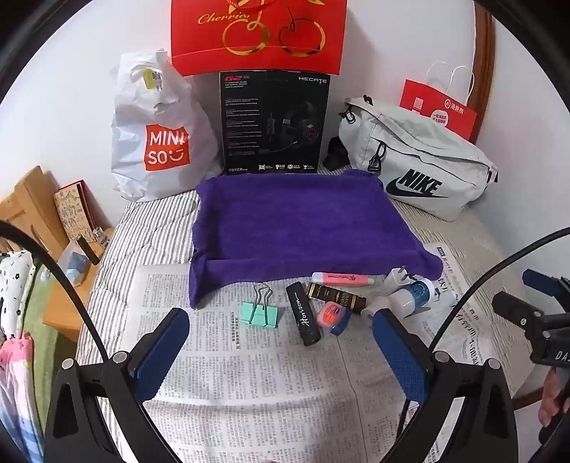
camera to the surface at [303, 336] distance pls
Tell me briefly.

The surface at [303, 336] is at a depth of 22.9 cm.

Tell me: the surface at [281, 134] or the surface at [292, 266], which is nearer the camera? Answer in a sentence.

In this photo, of the surface at [281, 134] and the surface at [292, 266], the one closer to the camera is the surface at [292, 266].

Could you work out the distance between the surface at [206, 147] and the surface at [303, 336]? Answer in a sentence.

The 3D distance between the surface at [206, 147] and the surface at [303, 336] comes to 36.6 cm.

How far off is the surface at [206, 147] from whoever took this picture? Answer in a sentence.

The surface at [206, 147] lies at roughly 37.3 cm from the camera.

